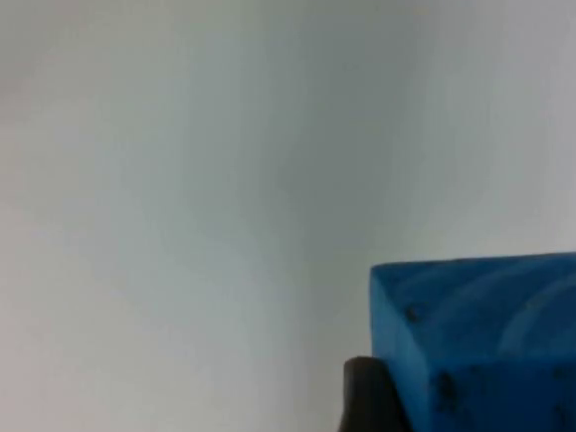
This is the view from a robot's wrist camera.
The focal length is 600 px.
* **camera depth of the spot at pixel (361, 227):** 30.8 centimetres
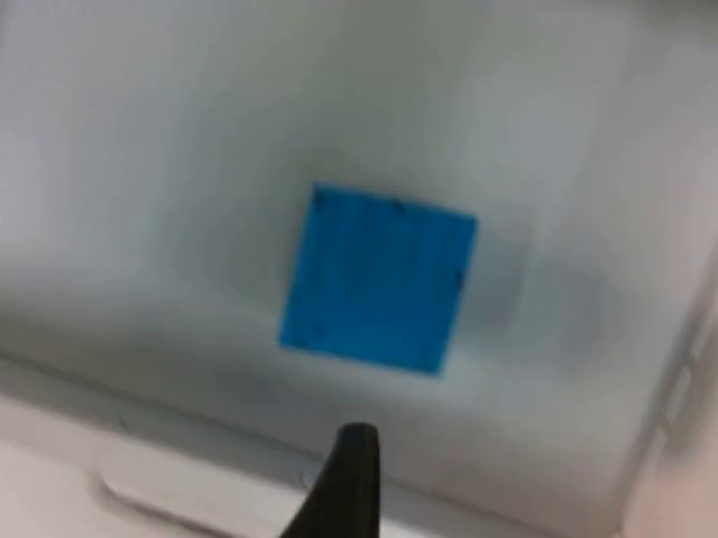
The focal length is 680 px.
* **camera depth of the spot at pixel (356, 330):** 19.5 centimetres
